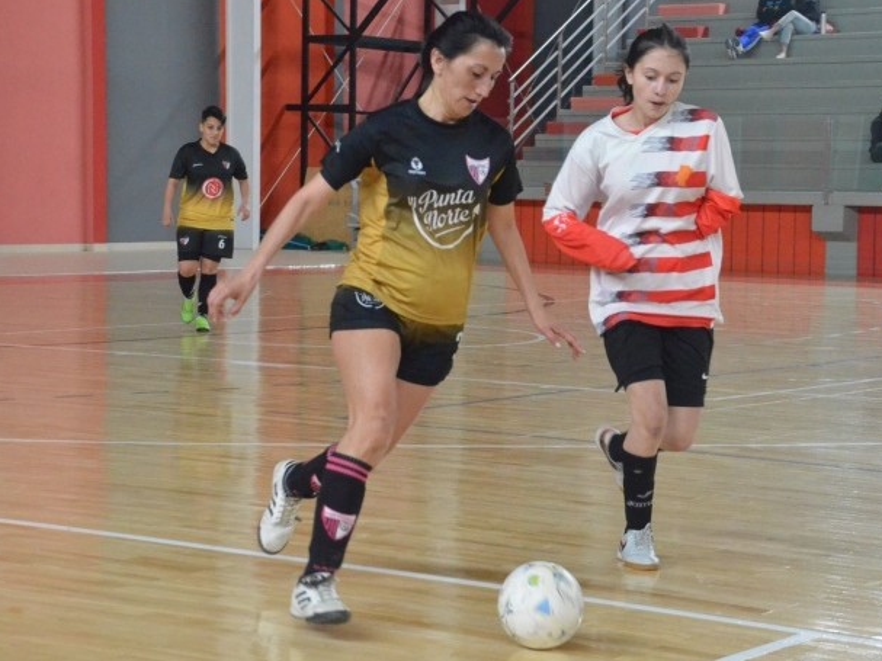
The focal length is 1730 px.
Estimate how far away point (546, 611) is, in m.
4.199
